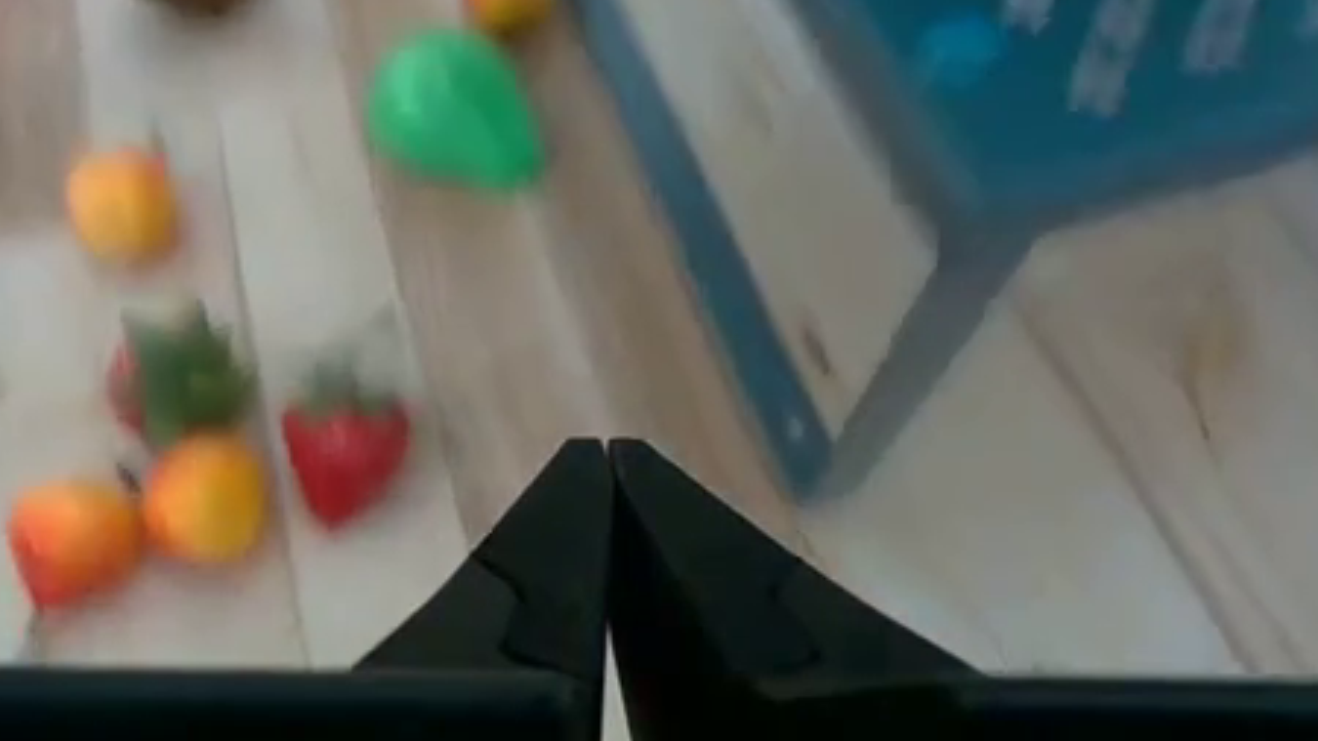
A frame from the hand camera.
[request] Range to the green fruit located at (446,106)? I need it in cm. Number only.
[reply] 28.5
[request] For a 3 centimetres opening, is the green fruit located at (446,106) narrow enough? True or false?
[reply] false
